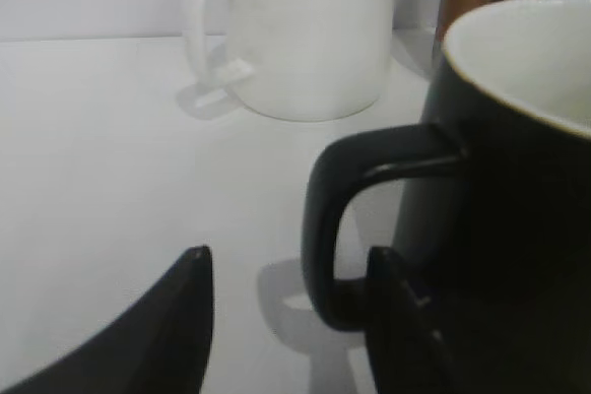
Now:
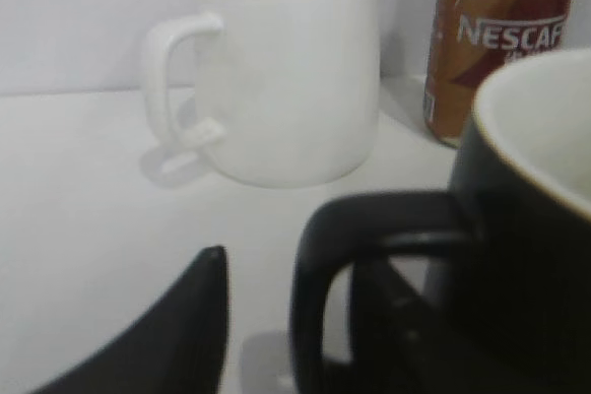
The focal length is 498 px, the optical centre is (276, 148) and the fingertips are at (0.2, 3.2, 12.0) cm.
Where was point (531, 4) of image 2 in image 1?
out of view
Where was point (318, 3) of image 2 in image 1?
out of view
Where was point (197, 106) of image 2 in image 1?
[228, 47]
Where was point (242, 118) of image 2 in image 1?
[268, 58]
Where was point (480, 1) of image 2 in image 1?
out of view
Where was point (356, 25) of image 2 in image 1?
out of view
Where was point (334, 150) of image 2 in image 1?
[349, 89]
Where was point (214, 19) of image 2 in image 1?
out of view
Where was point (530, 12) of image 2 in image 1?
out of view
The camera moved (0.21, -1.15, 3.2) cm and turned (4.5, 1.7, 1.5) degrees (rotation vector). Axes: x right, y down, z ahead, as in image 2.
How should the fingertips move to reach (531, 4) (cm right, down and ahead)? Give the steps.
Same point in image 1: out of view, so can't triangulate
Depth by eye: about 21.3 cm
Right of the camera = (x - centre x) * depth / focal length = (531 - 276) * 21.3 / 498 = 10.9 cm
Down from the camera = (y - centre y) * depth / focal length = (4 - 148) * 21.3 / 498 = -6.2 cm
Offset = (right, down, depth) - fingertips = (10.9, -6.2, 21.3) - (0.2, 3.2, 12.0) = (10.7, -9.4, 9.3) cm
Between the fingers? no
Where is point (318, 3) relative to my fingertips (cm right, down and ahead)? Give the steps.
Same point in image 1: out of view, so can't triangulate
Depth by eye: about 19.2 cm
Right of the camera = (x - centre x) * depth / focal length = (318 - 276) * 19.2 / 498 = 1.6 cm
Down from the camera = (y - centre y) * depth / focal length = (3 - 148) * 19.2 / 498 = -5.6 cm
Offset = (right, down, depth) - fingertips = (1.6, -5.6, 19.2) - (0.2, 3.2, 12.0) = (1.4, -8.8, 7.2) cm
Between the fingers? no
